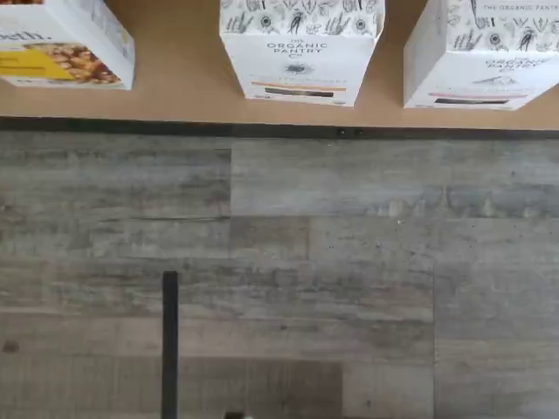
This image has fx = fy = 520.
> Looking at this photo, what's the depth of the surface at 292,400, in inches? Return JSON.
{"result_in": 24.7}
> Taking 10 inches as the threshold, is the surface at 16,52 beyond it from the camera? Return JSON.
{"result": true}
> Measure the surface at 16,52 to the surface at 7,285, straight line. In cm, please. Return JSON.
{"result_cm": 30.7}
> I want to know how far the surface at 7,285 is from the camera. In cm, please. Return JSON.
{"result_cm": 65.2}
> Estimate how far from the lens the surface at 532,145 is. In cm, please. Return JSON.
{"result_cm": 63.8}
